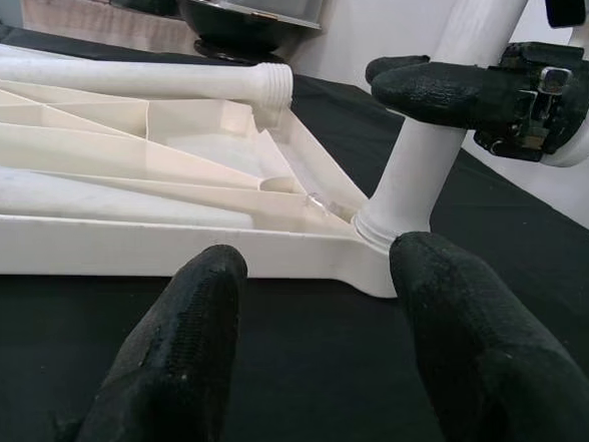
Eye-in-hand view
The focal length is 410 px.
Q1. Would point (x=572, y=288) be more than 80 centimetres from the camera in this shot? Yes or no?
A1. no

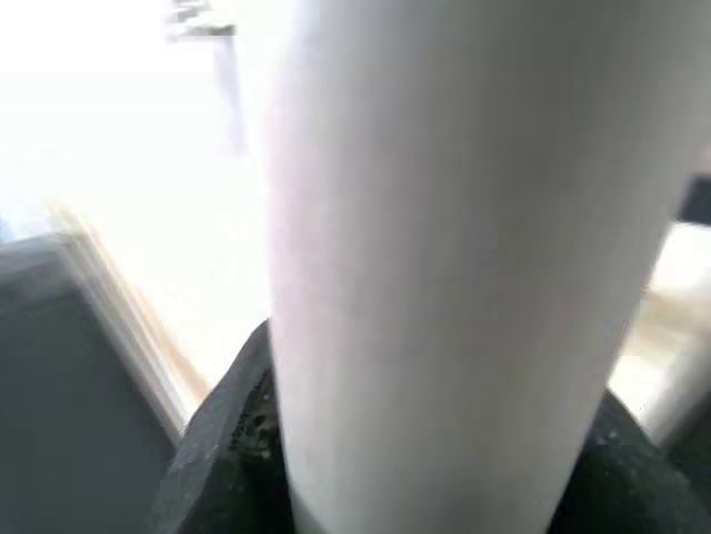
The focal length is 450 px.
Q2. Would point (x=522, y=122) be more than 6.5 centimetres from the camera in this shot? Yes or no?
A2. no

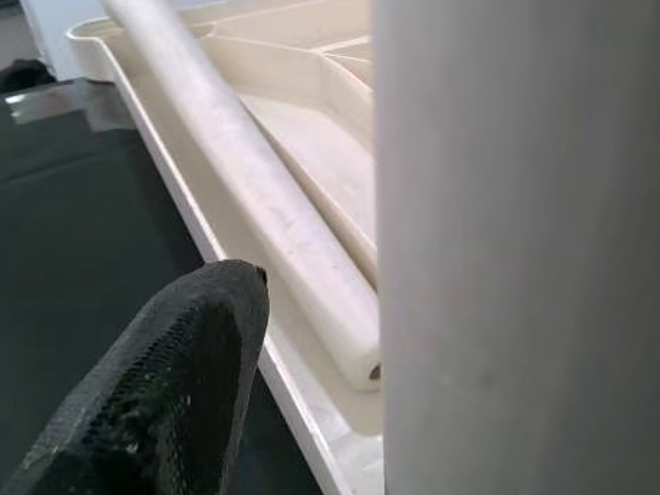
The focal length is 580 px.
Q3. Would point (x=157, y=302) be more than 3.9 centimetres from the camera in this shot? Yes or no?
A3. yes

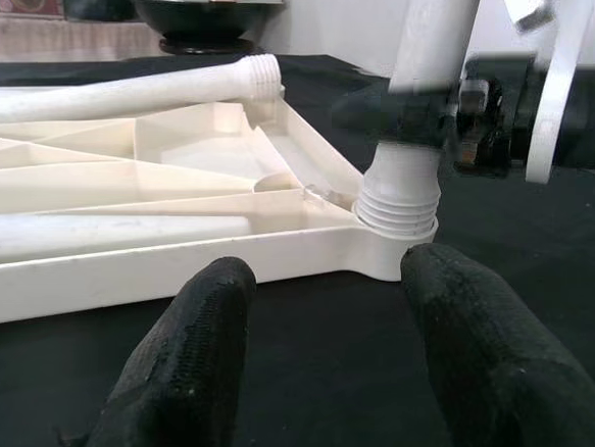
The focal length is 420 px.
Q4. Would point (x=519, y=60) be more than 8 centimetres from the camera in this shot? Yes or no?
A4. yes

